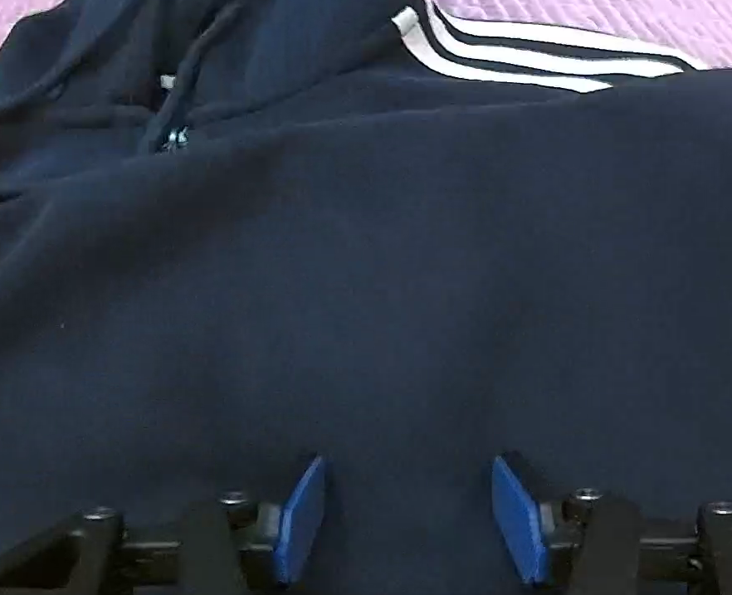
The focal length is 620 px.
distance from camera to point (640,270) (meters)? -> about 0.144 m
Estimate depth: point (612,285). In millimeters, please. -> about 143 mm
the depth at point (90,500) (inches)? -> about 4.7 in
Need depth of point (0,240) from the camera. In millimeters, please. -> about 156 mm
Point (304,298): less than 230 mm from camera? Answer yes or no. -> yes
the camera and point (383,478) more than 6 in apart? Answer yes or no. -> no
